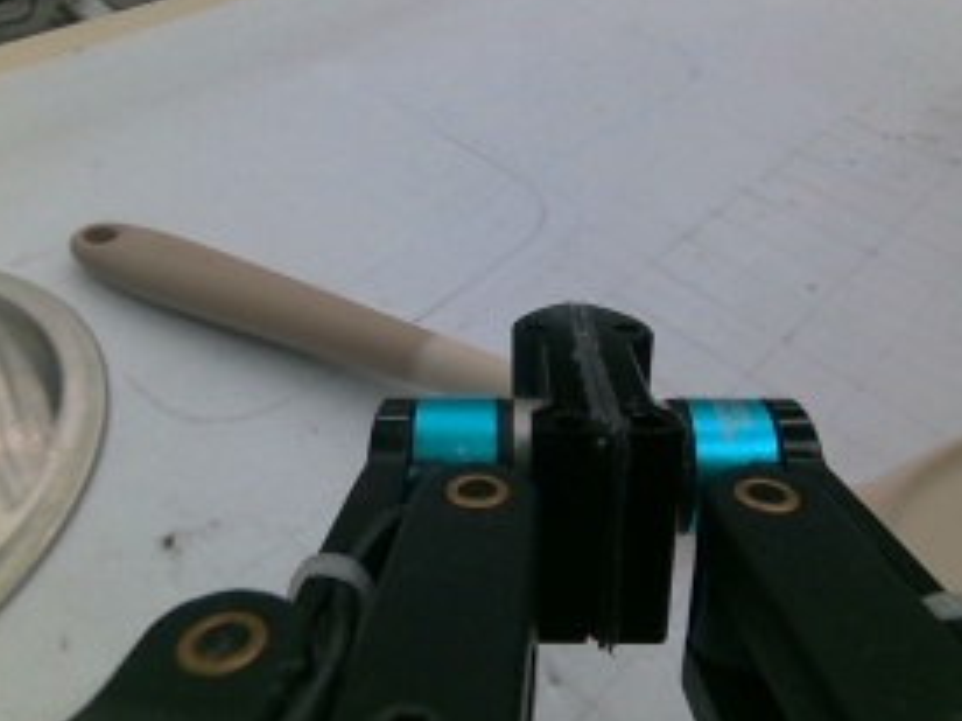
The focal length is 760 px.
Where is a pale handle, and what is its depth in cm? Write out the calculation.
Pixel: (162, 267)
Edges: (280, 345), (300, 285)
Apparent size = √((300 - 280)² + (345 - 285)²) = 63 px
Physical size ≈ 1.7 cm
Distance = focal length × physical size / apparent size = 760 × 1.7 / 63 = 20.5 cm
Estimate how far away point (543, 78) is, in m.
0.328
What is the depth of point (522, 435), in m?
0.077
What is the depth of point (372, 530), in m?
0.068
